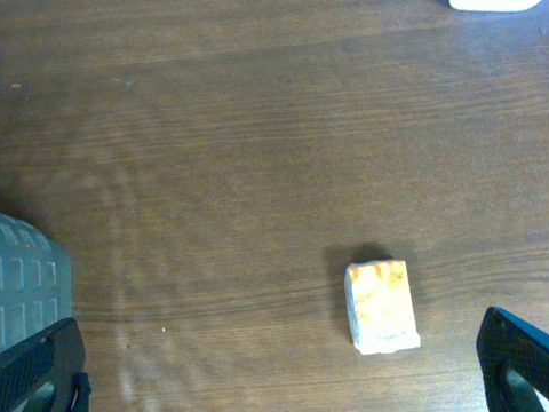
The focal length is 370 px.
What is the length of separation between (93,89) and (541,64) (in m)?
0.473

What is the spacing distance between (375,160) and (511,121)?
5.60 inches

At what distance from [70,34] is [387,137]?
370 mm

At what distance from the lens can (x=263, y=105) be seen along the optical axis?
388mm

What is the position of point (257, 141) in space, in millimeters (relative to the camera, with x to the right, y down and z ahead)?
(-17, -66, 382)

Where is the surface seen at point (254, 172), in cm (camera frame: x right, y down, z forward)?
(-2.0, -3.4, 37.6)

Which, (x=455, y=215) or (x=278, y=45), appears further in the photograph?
(x=278, y=45)

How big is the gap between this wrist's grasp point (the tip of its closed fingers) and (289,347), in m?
0.269

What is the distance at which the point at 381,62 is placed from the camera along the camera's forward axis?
1.278ft

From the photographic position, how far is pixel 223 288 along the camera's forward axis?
35.7cm

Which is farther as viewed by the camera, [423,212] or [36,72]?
[36,72]

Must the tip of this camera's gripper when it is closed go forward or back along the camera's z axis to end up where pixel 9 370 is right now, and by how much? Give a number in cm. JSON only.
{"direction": "back", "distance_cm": 2.6}

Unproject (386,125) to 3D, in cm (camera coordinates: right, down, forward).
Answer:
(11.3, -8.2, 37.7)

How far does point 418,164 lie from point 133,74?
1.035 feet

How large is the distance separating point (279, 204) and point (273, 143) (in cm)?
6.3

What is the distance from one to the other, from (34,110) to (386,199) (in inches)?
15.20

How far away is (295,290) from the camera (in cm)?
35.4

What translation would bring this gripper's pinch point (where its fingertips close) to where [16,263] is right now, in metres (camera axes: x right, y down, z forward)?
(-0.191, 0.009, 0.179)

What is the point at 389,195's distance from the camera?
36.5 centimetres

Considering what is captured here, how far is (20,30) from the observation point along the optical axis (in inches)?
16.58

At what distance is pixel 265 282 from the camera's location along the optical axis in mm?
356

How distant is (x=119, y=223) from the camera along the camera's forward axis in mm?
374

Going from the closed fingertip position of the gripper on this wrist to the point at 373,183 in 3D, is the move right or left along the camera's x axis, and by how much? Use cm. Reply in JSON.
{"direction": "right", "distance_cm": 9.9}

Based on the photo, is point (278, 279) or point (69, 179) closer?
point (278, 279)

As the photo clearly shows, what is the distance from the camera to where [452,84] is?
381 mm
